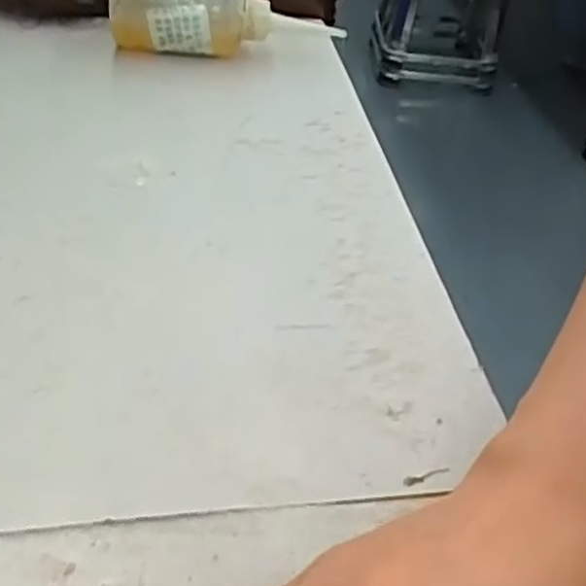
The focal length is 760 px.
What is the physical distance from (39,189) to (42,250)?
5.1cm

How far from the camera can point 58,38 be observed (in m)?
0.562

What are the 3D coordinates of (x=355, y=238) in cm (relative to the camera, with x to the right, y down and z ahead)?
(3.4, -3.0, 41.2)

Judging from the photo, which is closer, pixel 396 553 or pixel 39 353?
pixel 396 553

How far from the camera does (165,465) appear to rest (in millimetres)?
294

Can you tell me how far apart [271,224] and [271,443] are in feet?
0.510

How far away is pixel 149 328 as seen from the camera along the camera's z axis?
352 millimetres

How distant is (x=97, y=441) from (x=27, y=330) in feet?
0.246

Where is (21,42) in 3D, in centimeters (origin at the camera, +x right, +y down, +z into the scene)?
(-19.8, -18.3, 55.1)

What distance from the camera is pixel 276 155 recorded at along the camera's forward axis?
0.474m

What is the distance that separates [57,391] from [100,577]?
0.292 feet

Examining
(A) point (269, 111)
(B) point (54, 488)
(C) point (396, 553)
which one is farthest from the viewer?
(A) point (269, 111)

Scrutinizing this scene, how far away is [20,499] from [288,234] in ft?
0.657

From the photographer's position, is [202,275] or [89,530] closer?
[89,530]

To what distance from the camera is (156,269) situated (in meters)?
0.387

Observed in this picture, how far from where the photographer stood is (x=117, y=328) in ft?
1.154

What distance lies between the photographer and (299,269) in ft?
1.283

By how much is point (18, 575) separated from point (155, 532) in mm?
47

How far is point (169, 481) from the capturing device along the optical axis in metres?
0.288

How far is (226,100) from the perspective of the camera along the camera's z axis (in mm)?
525

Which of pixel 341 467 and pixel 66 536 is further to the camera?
pixel 341 467

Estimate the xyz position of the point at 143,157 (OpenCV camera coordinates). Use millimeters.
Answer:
(-90, -81, 455)

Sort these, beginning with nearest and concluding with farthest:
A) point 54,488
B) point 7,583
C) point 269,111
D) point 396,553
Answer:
point 396,553 → point 7,583 → point 54,488 → point 269,111
